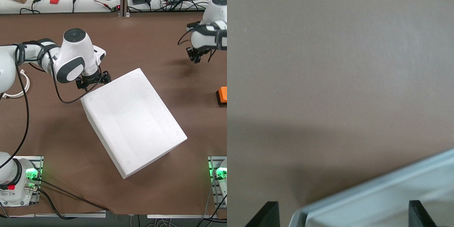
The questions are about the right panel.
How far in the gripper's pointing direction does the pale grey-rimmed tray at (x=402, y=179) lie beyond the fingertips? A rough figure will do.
15 cm in the pointing direction.
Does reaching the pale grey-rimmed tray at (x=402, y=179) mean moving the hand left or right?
Right.
